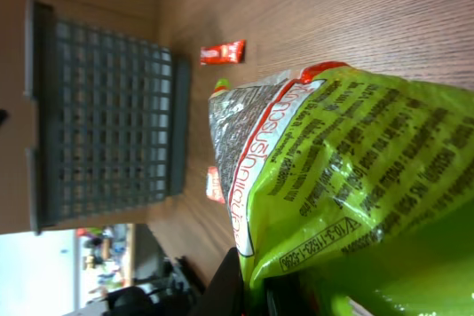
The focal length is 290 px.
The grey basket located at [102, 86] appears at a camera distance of 52.8 centimeters.
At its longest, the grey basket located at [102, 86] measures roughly 34.7 centimeters.
